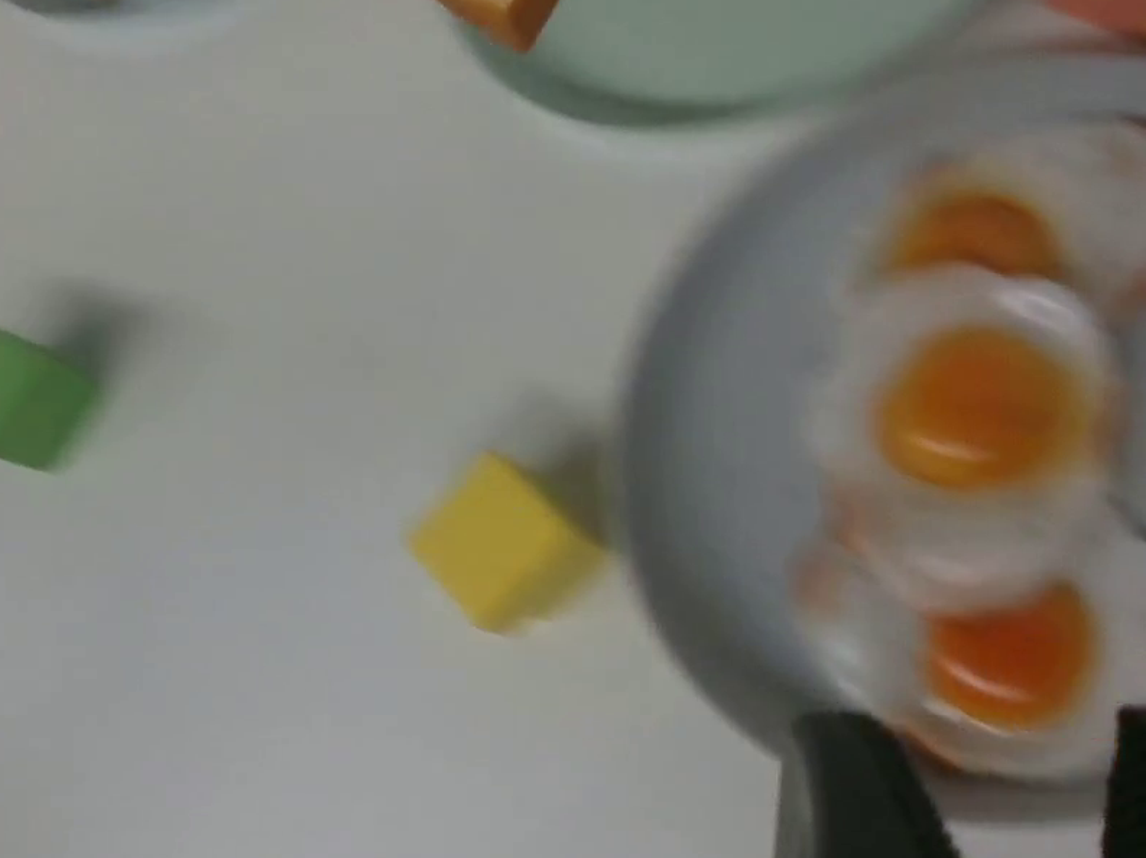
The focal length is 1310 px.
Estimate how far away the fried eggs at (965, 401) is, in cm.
31.7
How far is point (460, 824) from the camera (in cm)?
36.1
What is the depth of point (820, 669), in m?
0.329
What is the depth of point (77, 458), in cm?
44.2
